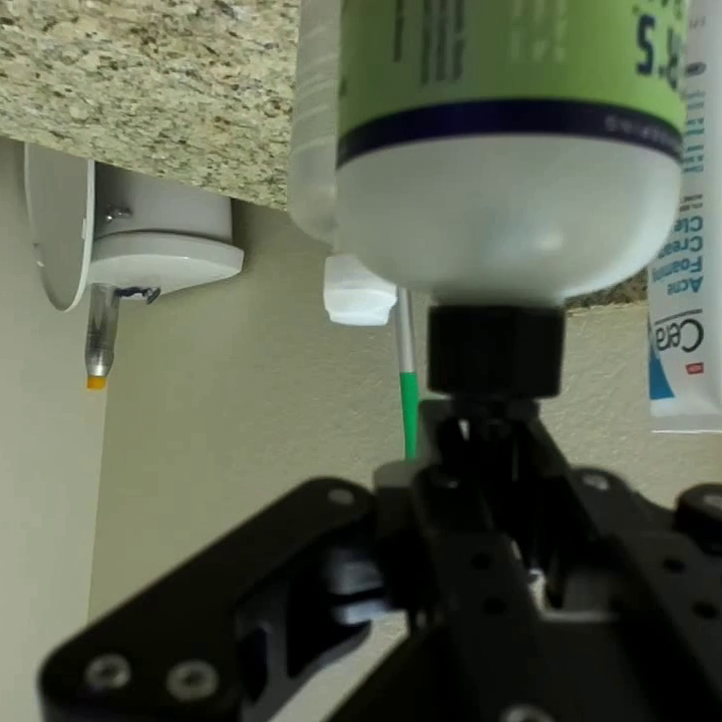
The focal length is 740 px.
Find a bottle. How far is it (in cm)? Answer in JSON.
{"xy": [513, 108], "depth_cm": 11.6}
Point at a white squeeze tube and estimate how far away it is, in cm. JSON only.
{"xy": [692, 272], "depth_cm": 27.1}
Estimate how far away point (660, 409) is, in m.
0.296
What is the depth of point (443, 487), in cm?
12.4
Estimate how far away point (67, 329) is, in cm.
166.1
